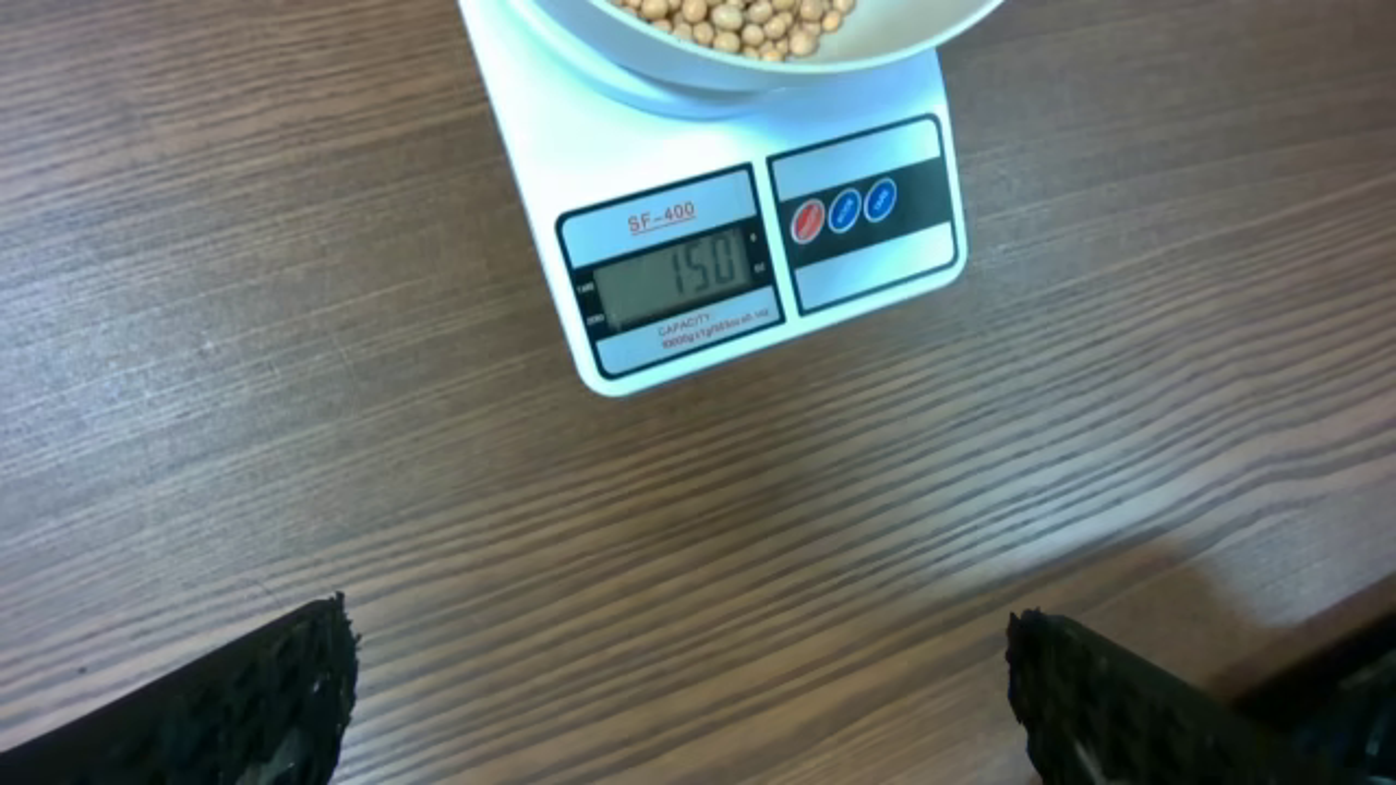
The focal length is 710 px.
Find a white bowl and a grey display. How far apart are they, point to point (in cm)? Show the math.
White bowl: at (677, 64), depth ≈ 15.7 cm
Grey display: at (677, 275), depth ≈ 23.3 cm
Offset in the image plane ≈ 3.4 cm
Depth offset = 23.3 - 15.7 = 7.6 cm
Total distance = sqrt(offset in the image plane^2 + depth offset^2) = sqrt(3.4^2 + 7.6^2) = 8.3 cm
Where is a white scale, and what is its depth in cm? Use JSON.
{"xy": [744, 221], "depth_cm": 23.6}
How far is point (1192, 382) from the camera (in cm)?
32.1
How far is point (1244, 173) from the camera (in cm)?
31.6
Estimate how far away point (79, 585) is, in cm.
21.3
